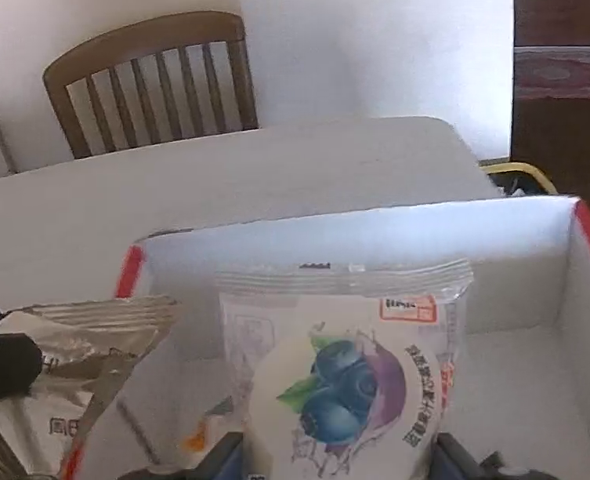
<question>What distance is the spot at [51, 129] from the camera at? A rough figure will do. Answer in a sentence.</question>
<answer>From the viewpoint of this photo, the spot at [51, 129] is 136 cm away.</answer>
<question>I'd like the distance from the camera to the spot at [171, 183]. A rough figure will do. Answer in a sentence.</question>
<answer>The distance between the lens and the spot at [171, 183] is 63 cm.</answer>
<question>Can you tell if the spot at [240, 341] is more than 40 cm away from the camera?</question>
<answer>no</answer>
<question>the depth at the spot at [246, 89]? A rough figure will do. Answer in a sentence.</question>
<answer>The spot at [246, 89] sits 124 cm from the camera.</answer>
